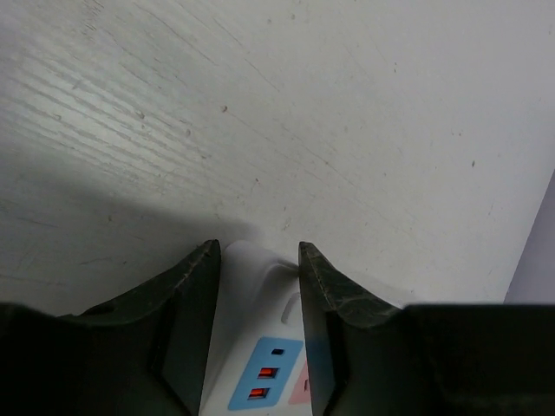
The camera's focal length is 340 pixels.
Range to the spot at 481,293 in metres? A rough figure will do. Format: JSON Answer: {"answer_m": 0.49}
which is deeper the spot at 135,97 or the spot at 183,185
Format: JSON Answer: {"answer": "spot at 183,185"}
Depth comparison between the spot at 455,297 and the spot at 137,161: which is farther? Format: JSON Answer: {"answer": "spot at 455,297"}
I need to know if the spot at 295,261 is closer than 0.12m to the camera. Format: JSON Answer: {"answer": false}
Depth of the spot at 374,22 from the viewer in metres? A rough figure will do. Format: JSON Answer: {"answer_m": 0.18}
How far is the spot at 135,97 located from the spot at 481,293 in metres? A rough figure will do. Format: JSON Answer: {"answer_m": 0.53}
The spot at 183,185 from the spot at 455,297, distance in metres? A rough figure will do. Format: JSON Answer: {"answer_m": 0.40}
